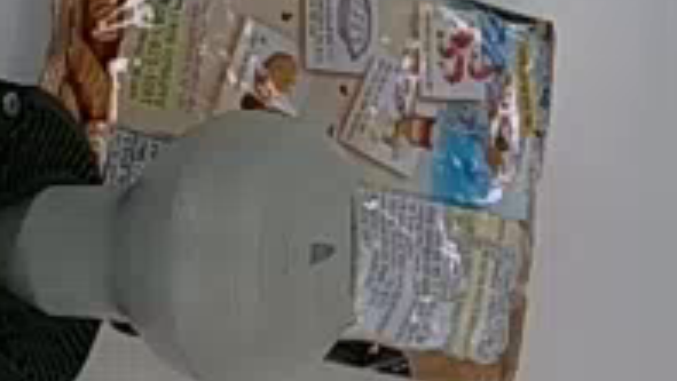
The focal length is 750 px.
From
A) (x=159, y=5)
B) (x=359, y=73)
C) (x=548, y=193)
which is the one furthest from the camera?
(x=548, y=193)

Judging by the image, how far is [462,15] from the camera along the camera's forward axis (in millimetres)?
314

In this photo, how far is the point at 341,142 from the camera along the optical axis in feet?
0.933

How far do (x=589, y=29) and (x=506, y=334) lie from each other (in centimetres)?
17.2

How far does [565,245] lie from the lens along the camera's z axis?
365 millimetres

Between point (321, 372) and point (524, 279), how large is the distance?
96 millimetres

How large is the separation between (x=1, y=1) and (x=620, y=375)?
12.75 inches

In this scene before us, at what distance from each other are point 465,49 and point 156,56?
12.8cm

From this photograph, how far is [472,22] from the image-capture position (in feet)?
1.035

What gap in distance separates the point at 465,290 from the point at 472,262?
1.1cm

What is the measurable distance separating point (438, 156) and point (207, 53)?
0.099 m

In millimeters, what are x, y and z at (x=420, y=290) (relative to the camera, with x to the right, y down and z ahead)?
(32, 39, 290)

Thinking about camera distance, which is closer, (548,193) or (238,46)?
(238,46)

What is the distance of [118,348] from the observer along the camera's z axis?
0.272m

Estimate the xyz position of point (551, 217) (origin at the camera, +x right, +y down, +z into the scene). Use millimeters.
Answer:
(103, 14, 363)

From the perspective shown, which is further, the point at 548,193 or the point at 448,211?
the point at 548,193

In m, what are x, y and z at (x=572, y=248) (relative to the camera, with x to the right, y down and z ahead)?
(0.115, 0.029, 0.367)

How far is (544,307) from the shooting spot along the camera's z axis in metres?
0.356

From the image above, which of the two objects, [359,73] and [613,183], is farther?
[613,183]

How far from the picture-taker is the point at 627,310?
37.7 cm

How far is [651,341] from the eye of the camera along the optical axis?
1.253ft

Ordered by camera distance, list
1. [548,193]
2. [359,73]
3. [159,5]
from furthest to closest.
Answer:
[548,193], [359,73], [159,5]

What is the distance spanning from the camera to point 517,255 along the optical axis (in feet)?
1.029
